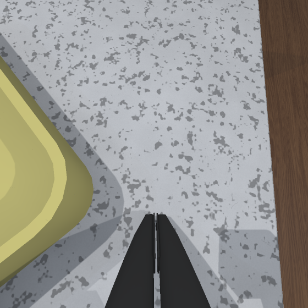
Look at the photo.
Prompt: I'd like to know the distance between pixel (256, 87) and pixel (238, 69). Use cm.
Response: About 2.1 cm apart.

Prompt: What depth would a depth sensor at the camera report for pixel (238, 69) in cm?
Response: 16.0 cm or so.

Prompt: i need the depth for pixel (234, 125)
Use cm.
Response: 14.4 cm, roughly.

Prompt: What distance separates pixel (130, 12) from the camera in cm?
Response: The depth is 17.0 cm.

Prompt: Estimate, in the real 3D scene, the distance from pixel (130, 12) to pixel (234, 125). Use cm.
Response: That's roughly 13.6 cm.

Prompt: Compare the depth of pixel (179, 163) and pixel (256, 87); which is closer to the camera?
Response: The nearer one is pixel (179, 163).

